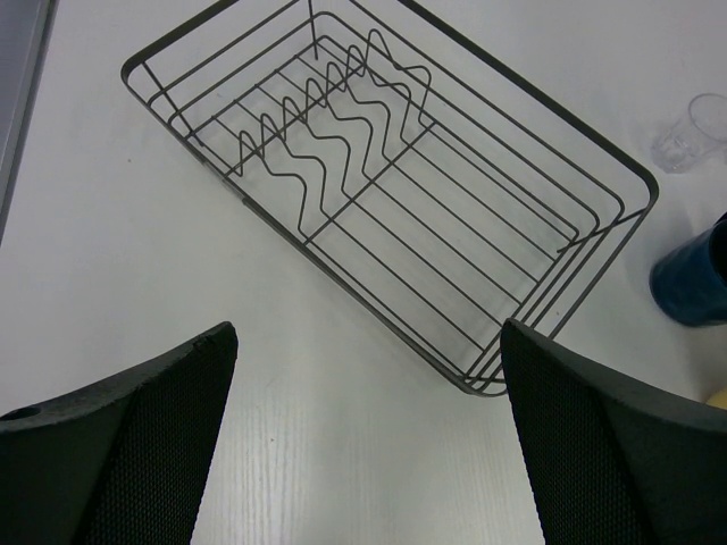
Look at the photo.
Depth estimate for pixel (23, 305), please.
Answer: I'd estimate 406 millimetres.
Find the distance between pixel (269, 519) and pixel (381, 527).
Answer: Just about 92 millimetres.
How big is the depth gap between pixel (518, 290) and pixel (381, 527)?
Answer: by 80 millimetres
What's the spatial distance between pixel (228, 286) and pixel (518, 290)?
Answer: Looks like 286 millimetres.
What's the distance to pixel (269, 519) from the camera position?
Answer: Somewhere near 364 millimetres.
